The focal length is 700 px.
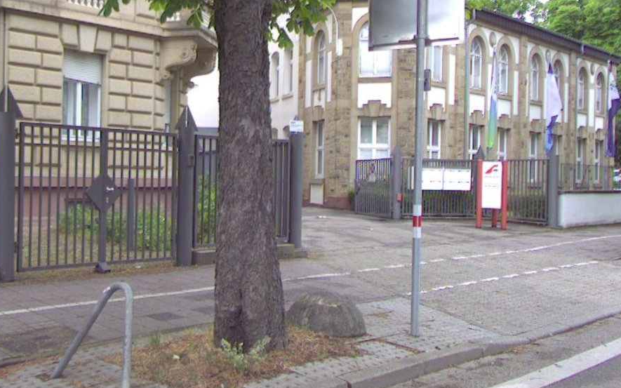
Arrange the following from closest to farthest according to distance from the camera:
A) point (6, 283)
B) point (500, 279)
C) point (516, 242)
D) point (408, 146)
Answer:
point (6, 283) < point (500, 279) < point (516, 242) < point (408, 146)

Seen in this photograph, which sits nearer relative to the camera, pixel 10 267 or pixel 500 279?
pixel 10 267

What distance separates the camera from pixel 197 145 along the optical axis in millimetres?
40586

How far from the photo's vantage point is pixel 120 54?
16013 millimetres

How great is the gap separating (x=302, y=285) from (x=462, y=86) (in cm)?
2070

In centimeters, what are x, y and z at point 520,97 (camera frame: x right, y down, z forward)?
(904, -409, 3249)

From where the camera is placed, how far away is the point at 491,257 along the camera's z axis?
44.6 ft

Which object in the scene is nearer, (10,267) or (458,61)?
(10,267)

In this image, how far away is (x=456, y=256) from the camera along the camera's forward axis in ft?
43.8

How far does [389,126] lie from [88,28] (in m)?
13.7

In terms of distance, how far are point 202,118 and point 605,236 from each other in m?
26.5

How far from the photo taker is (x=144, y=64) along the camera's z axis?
655 inches

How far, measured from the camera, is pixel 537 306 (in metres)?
9.23

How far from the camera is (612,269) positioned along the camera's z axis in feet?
42.8

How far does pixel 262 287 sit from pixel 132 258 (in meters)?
2.05

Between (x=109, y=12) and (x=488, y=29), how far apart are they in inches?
1027

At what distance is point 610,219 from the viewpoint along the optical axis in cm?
2324

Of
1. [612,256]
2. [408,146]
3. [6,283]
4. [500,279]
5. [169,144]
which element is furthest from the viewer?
[408,146]

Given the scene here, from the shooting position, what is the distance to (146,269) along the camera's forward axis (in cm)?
966

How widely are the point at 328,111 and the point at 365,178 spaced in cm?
480

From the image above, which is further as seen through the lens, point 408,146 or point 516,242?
point 408,146

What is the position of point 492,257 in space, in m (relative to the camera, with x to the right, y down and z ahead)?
(3.31, 1.11, 13.69)

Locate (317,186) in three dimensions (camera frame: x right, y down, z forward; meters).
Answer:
(0.22, -0.30, 28.39)
